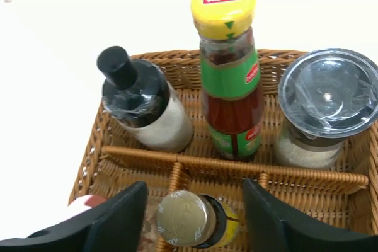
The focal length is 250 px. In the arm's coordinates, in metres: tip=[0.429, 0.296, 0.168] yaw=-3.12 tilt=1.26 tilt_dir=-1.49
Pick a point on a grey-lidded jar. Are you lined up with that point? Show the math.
Grey-lidded jar: pixel (331, 95)
Going straight down, the gripper lands at: (223, 215)
Error right in the image ≈ 0.086 m
Error up in the image ≈ 0.051 m
Image right, in the arm's axes = (cos(yaw), sin(yaw)) = (cos(-3.12), sin(-3.12)) = (-1.000, -0.022)
Image up, in the arm's axes = (-sin(yaw), cos(yaw)) = (0.022, -1.000)
Move = error right × image right + error up × image up = 0.086 × (-1.000, -0.022) + 0.051 × (0.022, -1.000) = (-0.085, -0.053) m
New position = tip + move = (0.429, 0.296) + (-0.085, -0.053) = (0.344, 0.243) m
Length of the move = √((-0.085)² + (-0.053)²) = 0.100 m
Lined up (within 0.02 m)? 0.100 ≥ 0.02, so no
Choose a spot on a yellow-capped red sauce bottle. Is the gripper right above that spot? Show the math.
Yellow-capped red sauce bottle: pixel (230, 82)
Going straight down, the gripper lands at: (223, 215)
Error right in the image ≈ 0.026 m
Error up in the image ≈ 0.060 m
Image right, in the arm's axes = (cos(yaw), sin(yaw)) = (cos(-3.12), sin(-3.12)) = (-1.000, -0.022)
Image up, in the arm's axes = (-sin(yaw), cos(yaw)) = (0.022, -1.000)
Move = error right × image right + error up × image up = 0.026 × (-1.000, -0.022) + 0.060 × (0.022, -1.000) = (-0.025, -0.061) m
New position = tip + move = (0.429, 0.296) + (-0.025, -0.061) = (0.404, 0.235) m
Length of the move = √((-0.025)² + (-0.061)²) = 0.066 m
Lined up (within 0.02 m)? 0.066 ≥ 0.02, so no
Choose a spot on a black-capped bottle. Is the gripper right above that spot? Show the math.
Black-capped bottle: pixel (135, 102)
Going straight down, the gripper lands at: (223, 215)
Error right in the image ≈ -0.053 m
Error up in the image ≈ 0.077 m
Image right, in the arm's axes = (cos(yaw), sin(yaw)) = (cos(-3.12), sin(-3.12)) = (-1.000, -0.022)
Image up, in the arm's axes = (-sin(yaw), cos(yaw)) = (0.022, -1.000)
Move = error right × image right + error up × image up = -0.053 × (-1.000, -0.022) + 0.077 × (0.022, -1.000) = (0.055, -0.076) m
New position = tip + move = (0.429, 0.296) + (0.055, -0.076) = (0.484, 0.220) m
Length of the move = √(0.055² + (-0.076)²) = 0.094 m
Lined up (within 0.02 m)? 0.094 ≥ 0.02, so no
